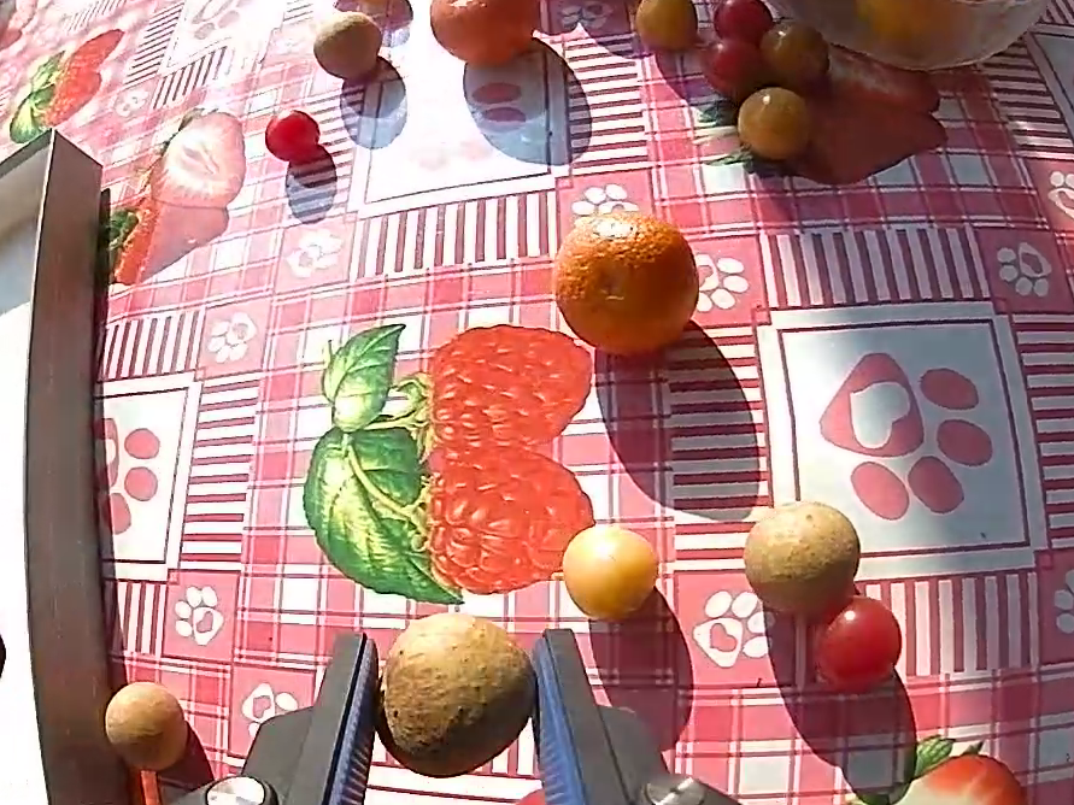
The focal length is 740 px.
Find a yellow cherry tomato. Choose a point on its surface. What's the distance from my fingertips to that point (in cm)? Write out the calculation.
Where the fingertips would meet: at (456, 672), depth ≈ 12.9 cm
Yellow cherry tomato: at (608, 570), depth ≈ 16.5 cm
Ahead = object depth - fingertip depth = 16.5 - 12.9 = 3.6 cm
Right of the fingertips ≈ 3.5 cm
Down from the fingertips ≈ -1.3 cm
Straight-line distance = √(ahead² + right² + down²) = √(3.6² + 3.5² + (-1.3)²) = 5.2 cm
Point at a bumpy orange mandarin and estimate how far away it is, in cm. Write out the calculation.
Position in the image: (623, 280)
Opposite edges: (555, 269), (699, 299)
Size in the image = √((699 - 555)² + (299 - 269)²) = 147 px
Real size ≈ 3.7 cm
Distance from the camera = focal length × real size / size in the image = 740 × 3.7 / 147 = 18.6 cm
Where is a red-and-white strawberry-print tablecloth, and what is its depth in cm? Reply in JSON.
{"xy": [950, 319], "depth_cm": 16.7}
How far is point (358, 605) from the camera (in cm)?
20.3
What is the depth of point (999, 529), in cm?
15.0
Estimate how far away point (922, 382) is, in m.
0.166
